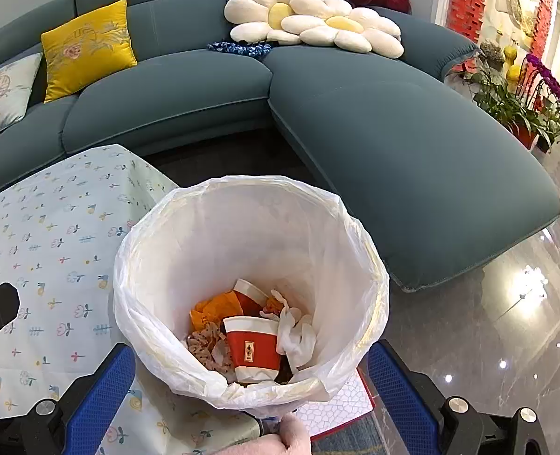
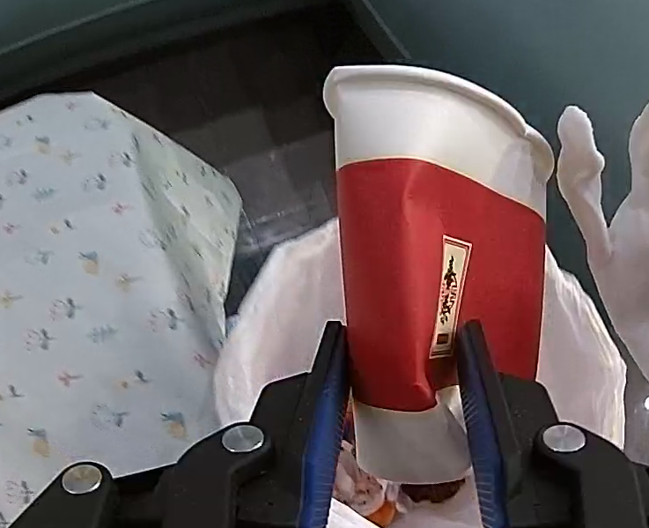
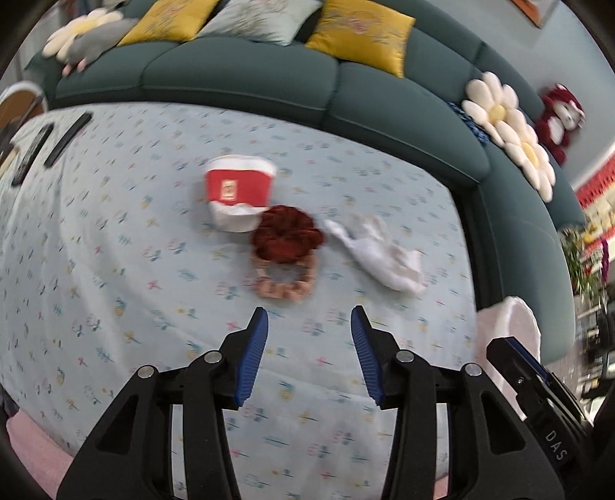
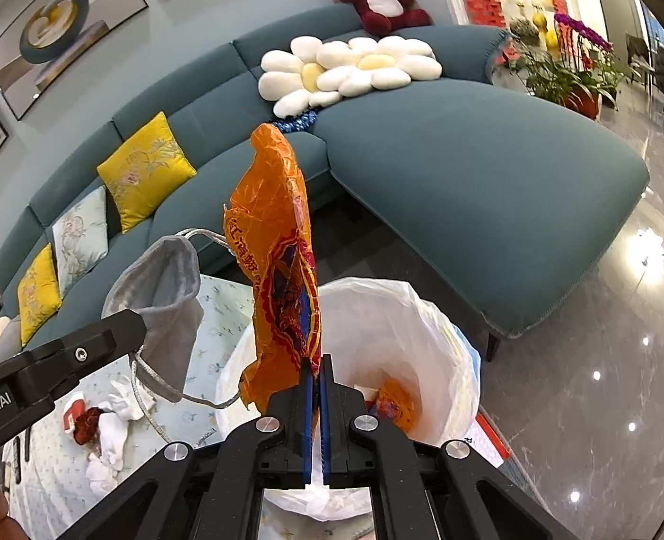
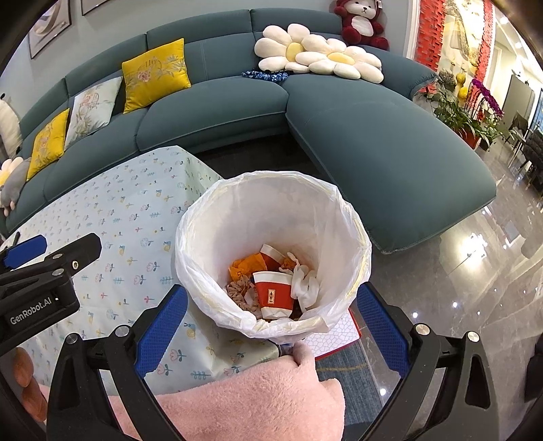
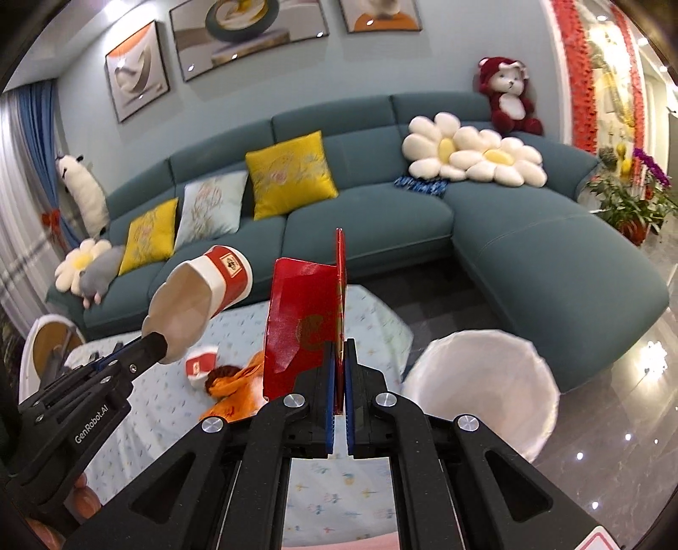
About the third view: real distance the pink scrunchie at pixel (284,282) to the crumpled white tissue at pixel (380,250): 0.12 m.
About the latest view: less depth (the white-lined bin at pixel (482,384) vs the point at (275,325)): The point at (275,325).
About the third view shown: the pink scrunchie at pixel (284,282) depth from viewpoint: 0.25 m.
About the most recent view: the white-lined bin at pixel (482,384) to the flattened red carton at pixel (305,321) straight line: 0.50 m.
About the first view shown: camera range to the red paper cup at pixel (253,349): 0.36 m.
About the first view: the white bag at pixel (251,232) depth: 0.39 m.
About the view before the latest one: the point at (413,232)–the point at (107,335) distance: 0.62 m.
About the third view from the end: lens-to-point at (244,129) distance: 1.19 m.
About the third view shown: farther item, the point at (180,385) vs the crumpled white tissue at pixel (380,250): The crumpled white tissue at pixel (380,250).
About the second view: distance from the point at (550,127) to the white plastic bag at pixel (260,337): 0.40 m.
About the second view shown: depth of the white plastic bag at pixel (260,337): 0.31 m.
